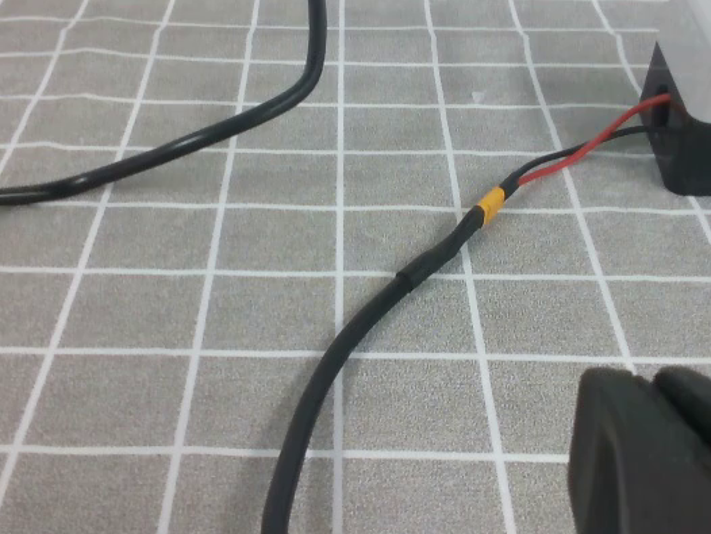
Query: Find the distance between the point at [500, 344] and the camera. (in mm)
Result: 284 mm.
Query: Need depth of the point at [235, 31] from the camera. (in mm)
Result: 447 mm.
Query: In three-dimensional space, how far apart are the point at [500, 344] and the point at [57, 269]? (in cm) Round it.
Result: 17 cm.
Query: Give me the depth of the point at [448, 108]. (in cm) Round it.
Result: 39 cm.
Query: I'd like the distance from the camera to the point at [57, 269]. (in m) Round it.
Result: 0.31 m.
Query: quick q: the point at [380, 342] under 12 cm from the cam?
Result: No.
